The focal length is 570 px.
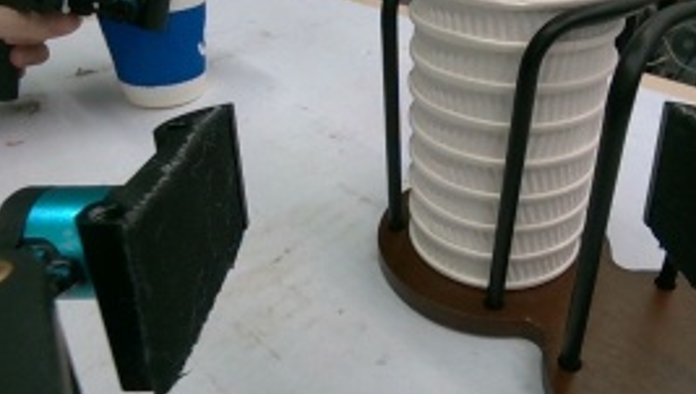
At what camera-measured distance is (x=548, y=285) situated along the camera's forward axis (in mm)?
229

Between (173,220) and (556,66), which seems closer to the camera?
(173,220)

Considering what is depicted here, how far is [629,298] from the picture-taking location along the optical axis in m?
0.22

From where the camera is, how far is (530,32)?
17.0 cm

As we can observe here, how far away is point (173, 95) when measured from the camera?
0.41 meters

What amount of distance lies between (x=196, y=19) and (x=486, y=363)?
11.91 inches

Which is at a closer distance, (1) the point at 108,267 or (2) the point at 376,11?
(1) the point at 108,267

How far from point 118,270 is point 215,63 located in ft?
1.42

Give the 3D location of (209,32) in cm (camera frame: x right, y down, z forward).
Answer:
(-13.1, -15.8, 55.0)

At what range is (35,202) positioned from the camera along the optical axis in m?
0.09

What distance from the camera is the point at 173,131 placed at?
9.9cm

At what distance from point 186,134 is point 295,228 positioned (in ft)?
0.65

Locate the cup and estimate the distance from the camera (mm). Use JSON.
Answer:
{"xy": [160, 37], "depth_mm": 383}

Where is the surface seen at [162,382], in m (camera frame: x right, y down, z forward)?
(-0.026, 0.026, 0.085)

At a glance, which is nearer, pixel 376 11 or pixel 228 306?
pixel 228 306

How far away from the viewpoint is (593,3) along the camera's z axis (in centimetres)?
16.6

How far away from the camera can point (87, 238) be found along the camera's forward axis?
0.247 ft

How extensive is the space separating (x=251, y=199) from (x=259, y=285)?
7.0cm
